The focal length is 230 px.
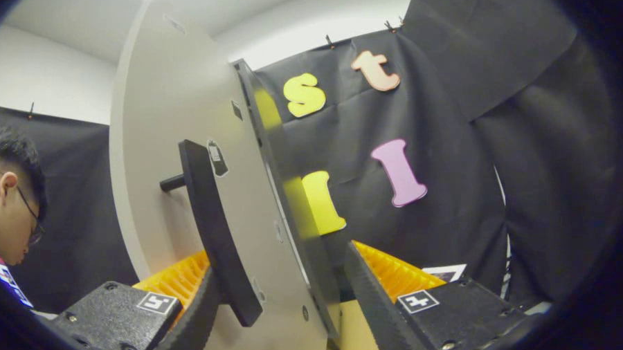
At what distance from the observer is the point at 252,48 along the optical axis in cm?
115.8

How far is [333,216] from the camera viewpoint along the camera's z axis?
896 millimetres

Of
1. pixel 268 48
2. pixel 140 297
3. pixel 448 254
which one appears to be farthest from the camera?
pixel 268 48

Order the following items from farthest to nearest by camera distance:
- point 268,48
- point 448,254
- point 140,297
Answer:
point 268,48
point 448,254
point 140,297

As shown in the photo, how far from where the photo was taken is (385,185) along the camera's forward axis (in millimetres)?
888

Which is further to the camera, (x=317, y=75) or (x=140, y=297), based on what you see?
(x=317, y=75)

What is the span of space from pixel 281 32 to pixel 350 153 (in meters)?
1.002

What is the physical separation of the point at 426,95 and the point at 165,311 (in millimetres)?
1200

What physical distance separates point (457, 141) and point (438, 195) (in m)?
0.314

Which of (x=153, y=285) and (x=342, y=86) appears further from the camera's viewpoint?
(x=342, y=86)

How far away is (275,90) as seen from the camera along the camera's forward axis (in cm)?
108.5

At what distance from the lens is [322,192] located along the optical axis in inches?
36.78

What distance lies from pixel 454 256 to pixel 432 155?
21.54 inches

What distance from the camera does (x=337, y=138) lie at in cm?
97.9

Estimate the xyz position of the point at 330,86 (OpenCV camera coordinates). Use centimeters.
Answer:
(10.6, -50.2, 102.5)

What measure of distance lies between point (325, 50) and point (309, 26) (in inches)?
11.33

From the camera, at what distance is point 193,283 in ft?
0.279

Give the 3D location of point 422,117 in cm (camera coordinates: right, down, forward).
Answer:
(53.8, -29.4, 92.7)

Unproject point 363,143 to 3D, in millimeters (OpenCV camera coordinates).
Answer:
(232, -153, 944)

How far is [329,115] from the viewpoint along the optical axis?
1.008 m

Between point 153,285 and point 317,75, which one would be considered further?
point 317,75

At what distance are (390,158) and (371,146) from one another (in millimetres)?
101

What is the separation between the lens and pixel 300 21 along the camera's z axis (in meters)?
1.121
